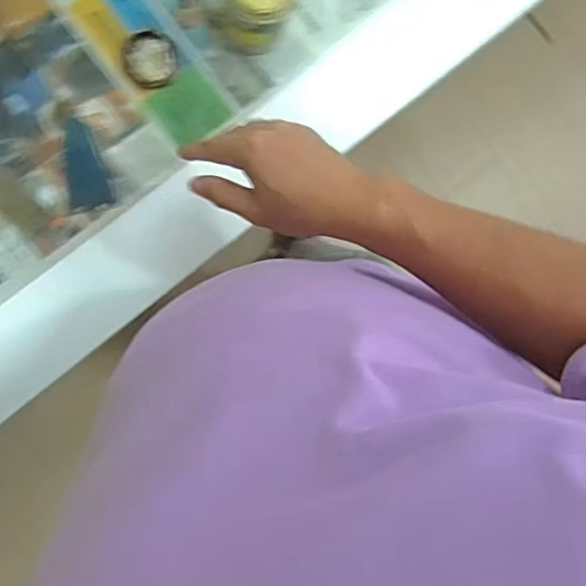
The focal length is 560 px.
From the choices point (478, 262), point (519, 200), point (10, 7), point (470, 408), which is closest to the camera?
point (470, 408)

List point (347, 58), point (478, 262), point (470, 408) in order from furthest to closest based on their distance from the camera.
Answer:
point (347, 58)
point (478, 262)
point (470, 408)

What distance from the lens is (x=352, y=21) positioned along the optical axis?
620 millimetres

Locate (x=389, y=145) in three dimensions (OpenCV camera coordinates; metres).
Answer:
(0.245, -0.374, 1.392)

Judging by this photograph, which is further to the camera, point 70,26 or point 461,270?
point 70,26

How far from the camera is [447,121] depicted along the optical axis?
1.386 m

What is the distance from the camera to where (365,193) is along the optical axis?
398 mm

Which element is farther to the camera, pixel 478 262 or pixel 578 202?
pixel 578 202

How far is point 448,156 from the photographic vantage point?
1.429 meters

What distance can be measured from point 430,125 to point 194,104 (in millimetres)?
945

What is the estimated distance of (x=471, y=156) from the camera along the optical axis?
1.434 m

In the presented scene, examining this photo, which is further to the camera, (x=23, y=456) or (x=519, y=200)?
(x=519, y=200)

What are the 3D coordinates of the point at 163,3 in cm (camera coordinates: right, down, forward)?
(-13.7, -30.5, 56.9)

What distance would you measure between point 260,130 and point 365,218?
107mm

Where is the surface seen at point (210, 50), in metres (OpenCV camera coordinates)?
(-0.089, -0.261, 0.584)

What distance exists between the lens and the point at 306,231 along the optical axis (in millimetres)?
418

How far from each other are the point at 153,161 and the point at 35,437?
0.309 m

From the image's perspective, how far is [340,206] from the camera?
39.9 centimetres

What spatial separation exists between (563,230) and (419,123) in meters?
0.521

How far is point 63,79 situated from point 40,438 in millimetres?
365

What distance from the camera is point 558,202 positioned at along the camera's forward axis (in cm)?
152.0

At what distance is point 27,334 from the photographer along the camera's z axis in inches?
21.85

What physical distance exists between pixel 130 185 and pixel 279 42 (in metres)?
0.225
